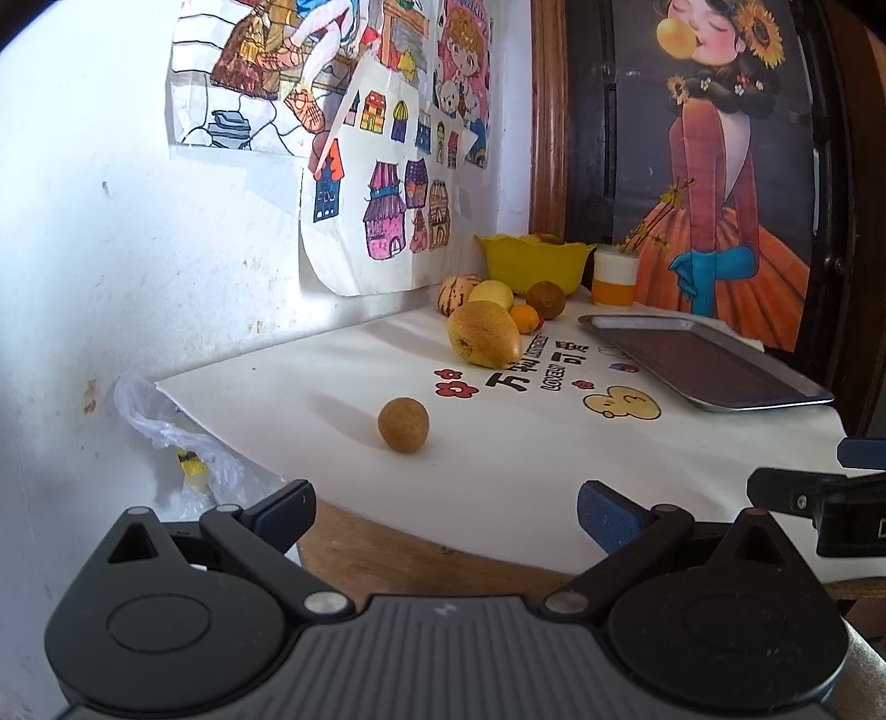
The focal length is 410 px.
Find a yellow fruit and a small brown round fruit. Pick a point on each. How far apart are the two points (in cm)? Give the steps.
Yellow fruit: pixel (484, 336), depth: about 32.7 cm
Small brown round fruit: pixel (404, 423), depth: about 20.3 cm
Difference in the image plane: about 7.7 cm
Depth difference = 32.7 - 20.3 = 12.4 cm
Total distance = sqrt(difference in the image plane^2 + depth difference^2) = sqrt(7.7^2 + 12.4^2) = 14.6 cm
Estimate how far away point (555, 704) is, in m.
0.04
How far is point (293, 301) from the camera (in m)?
0.33
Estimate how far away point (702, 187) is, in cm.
80.0
